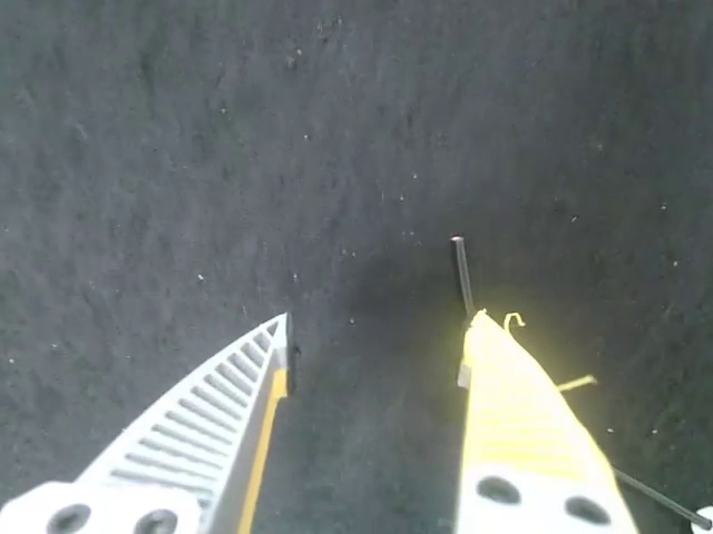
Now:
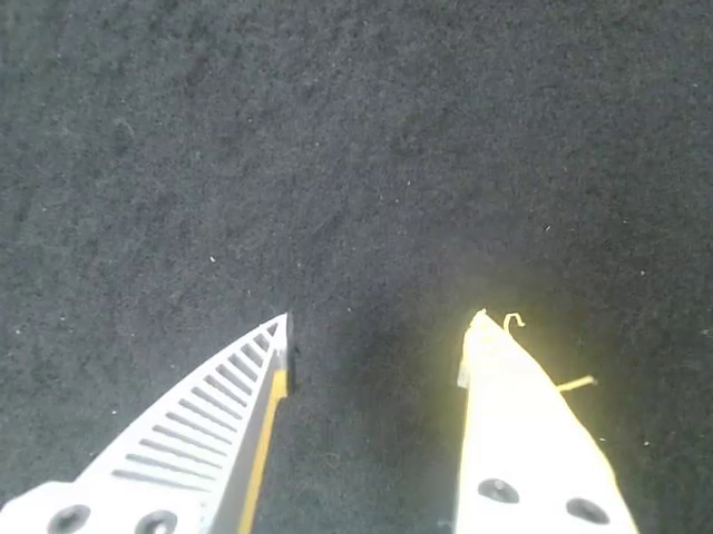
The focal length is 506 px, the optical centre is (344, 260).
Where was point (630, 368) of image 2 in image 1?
[647, 362]
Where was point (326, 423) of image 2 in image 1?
[334, 429]
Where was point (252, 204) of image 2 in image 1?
[236, 211]
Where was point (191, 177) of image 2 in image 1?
[163, 184]
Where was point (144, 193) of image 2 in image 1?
[113, 206]
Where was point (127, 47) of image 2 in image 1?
[62, 23]
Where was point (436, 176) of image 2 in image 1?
[445, 165]
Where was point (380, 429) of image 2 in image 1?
[388, 433]
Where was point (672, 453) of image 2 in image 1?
[680, 438]
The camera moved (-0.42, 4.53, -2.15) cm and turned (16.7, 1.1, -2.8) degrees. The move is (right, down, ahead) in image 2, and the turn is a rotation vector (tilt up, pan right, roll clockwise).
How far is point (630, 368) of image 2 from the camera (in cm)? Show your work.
In image 1: (647, 362)
Lens distortion: small
With the camera's turn undone = (647, 362) rotated by (-16.7, -1.1, 2.8) degrees = (658, 545)
Shift in y = 545 − 368 = 177 px
Pixels from centre = 545 − 260 = 285 px
Depth = (focal length × move down − pixels from centre × move ahead) ÷ shift = (506 × 4.53 − 285 × (-2.15)) ÷ 177 = (2292.18 − (-612.75)) ÷ 177 = 2904.93 ÷ 177 = 16.4 cm
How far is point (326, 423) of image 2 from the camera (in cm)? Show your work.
In image 1: (334, 429)
Lens distortion: small
With the camera's turn undone = (334, 429) rotated by (-16.7, -1.1, 2.8) degrees = (308, 616)
Shift in y = 616 − 423 = 193 px
Pixels from centre = 616 − 260 = 356 px
Depth = (focal length × move down − pixels from centre × move ahead) ÷ shift = (506 × 4.53 − 356 × (-2.15)) ÷ 193 = (2292.18 − (-765.4)) ÷ 193 = 3057.58 ÷ 193 = 15.8 cm
